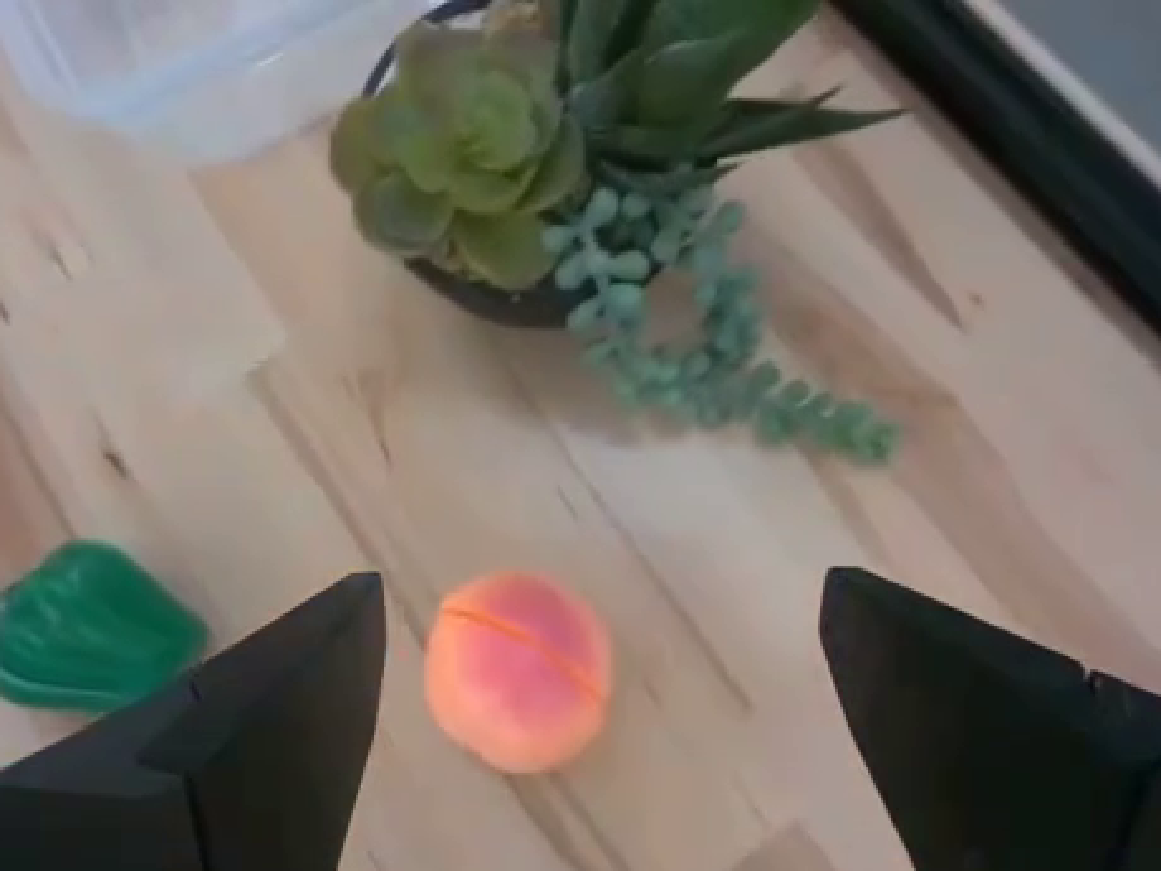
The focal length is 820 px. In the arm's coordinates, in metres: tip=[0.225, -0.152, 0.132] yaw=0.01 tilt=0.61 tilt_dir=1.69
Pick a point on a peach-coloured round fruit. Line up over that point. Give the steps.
Peach-coloured round fruit: pixel (516, 660)
Going straight down, the gripper lands at: (599, 633)
Error right in the image ≈ -0.022 m
Error up in the image ≈ -0.008 m
Image right, in the arm's axes = (cos(yaw), sin(yaw)) = (cos(0.01), sin(0.01)) = (1.000, 0.010)
Image up, in the arm's axes = (-sin(yaw), cos(yaw)) = (-0.010, 1.000)
Move = error right * image right + error up * image up = -0.022 * (1.000, 0.010) + (-0.008) * (-0.010, 1.000) = (-0.022, -0.008) m
Goal = tip + move = (0.225, -0.152) + (-0.022, -0.008) = (0.203, -0.160) m
Distance to move = sqrt((-0.022)^2 + (-0.008)^2) = 0.023 m
Lined up already (within 0.02 m)? 0.023 >= 0.02, so no
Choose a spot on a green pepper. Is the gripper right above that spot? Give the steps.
Green pepper: pixel (97, 634)
Going straight down, the gripper lands at: (599, 633)
Error right in the image ≈ -0.139 m
Error up in the image ≈ -0.001 m
Image right, in the arm's axes = (cos(yaw), sin(yaw)) = (cos(0.01), sin(0.01)) = (1.000, 0.010)
Image up, in the arm's axes = (-sin(yaw), cos(yaw)) = (-0.010, 1.000)
Move = error right * image right + error up * image up = -0.139 * (1.000, 0.010) + (-0.001) * (-0.010, 1.000) = (-0.139, -0.002) m
Goal = tip + move = (0.225, -0.152) + (-0.139, -0.002) = (0.086, -0.154) m
Distance to move = sqrt((-0.139)^2 + (-0.002)^2) = 0.139 m
Lined up (within 0.02 m)? 0.139 >= 0.02, so no
